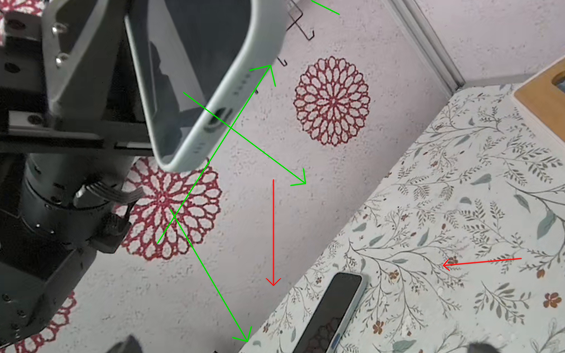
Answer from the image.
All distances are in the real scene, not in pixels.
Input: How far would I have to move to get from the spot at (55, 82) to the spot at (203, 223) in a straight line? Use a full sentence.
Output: distance from the spot at (55, 82) to the spot at (203, 223) is roughly 57.2 centimetres
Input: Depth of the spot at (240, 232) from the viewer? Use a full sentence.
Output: From the viewpoint of this photo, the spot at (240, 232) is 74.9 centimetres away.
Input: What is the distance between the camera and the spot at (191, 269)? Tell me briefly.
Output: The depth of the spot at (191, 269) is 73.2 centimetres.
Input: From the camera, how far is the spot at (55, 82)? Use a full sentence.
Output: The distance between the lens and the spot at (55, 82) is 16.9 centimetres.
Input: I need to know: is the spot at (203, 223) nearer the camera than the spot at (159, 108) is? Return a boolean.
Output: False
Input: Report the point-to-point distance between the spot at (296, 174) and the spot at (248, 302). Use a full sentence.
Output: The spot at (296, 174) and the spot at (248, 302) are 26.0 centimetres apart.
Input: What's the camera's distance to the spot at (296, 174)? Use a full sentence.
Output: The spot at (296, 174) has a depth from the camera of 76.7 centimetres.
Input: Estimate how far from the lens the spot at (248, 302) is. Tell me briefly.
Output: The depth of the spot at (248, 302) is 77.6 centimetres.
